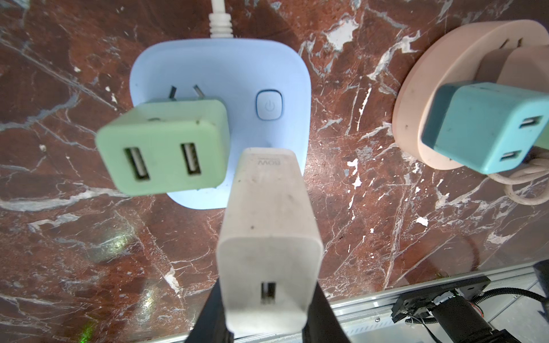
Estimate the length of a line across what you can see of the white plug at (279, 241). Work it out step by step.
Physical span ≈ 2.9 cm
Edges: (218, 241), (321, 241)
Span in the image = 321 - 218 = 103 px
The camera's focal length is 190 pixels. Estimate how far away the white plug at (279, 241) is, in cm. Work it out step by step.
Depth = focal length · physical span / span in the image = 190 · 2.9 / 103 = 5.3 cm
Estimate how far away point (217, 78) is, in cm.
10.0
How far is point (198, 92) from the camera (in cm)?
10.1
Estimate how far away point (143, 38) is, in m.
0.110
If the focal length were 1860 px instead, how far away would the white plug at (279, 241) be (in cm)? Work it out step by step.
Depth = focal length · physical span / span in the image = 1860 · 2.9 / 103 = 52.4 cm
